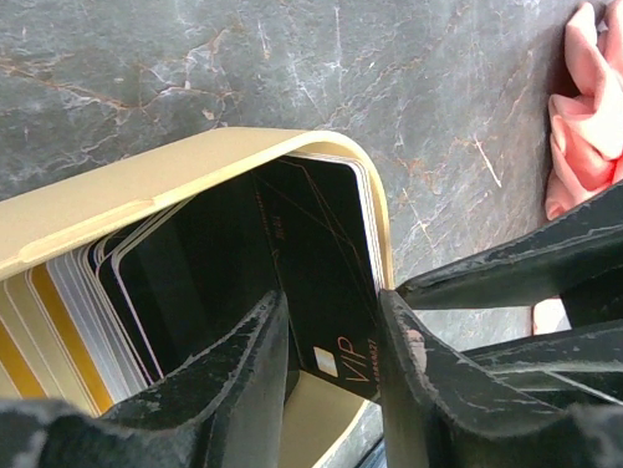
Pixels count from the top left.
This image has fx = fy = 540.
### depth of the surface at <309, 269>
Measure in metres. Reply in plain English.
The distance from the camera to the surface at <309, 269> is 0.168 m.

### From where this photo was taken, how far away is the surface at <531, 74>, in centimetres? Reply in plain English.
From where the picture was taken, the surface at <531, 74> is about 39.2 cm away.

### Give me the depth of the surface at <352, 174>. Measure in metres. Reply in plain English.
The z-distance from the camera to the surface at <352, 174> is 0.135 m.

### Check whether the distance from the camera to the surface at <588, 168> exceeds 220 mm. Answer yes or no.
yes

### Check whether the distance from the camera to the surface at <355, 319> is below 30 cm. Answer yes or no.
yes

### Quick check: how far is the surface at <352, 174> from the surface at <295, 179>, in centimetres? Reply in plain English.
The estimated distance from the surface at <295, 179> to the surface at <352, 174> is 2.6 cm.

